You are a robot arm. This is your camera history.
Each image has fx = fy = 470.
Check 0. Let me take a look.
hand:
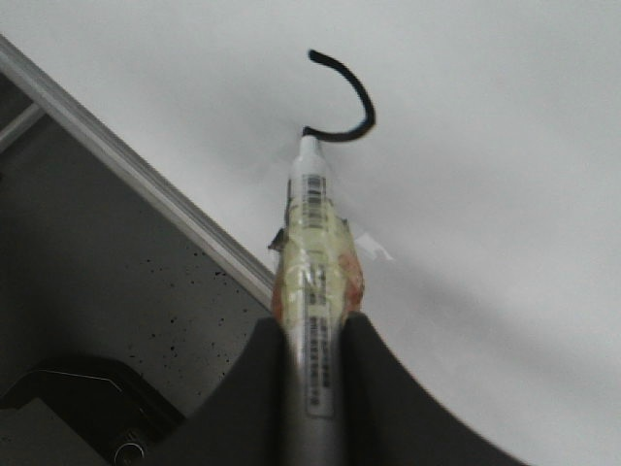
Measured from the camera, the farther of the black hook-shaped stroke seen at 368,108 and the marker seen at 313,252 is the black hook-shaped stroke.
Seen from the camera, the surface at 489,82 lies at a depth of 5 inches.
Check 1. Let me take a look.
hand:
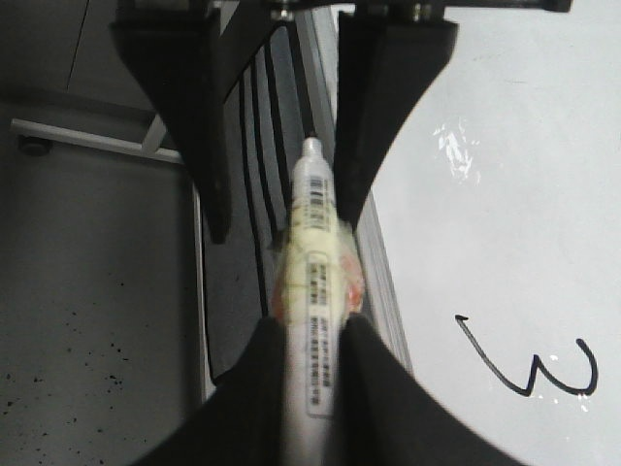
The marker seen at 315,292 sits 4 inches from the camera.
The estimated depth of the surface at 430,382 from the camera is 12 inches.
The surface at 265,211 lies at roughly 22 inches from the camera.
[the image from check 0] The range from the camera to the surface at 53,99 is 9 inches.
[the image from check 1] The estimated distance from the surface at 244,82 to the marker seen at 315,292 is 24 inches.
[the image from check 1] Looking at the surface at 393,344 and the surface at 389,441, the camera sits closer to the surface at 389,441.
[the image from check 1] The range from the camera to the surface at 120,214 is 45 inches.
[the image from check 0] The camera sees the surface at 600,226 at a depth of 5 inches.
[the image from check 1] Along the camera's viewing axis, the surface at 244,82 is 26 inches out.
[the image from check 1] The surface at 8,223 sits 40 inches from the camera.
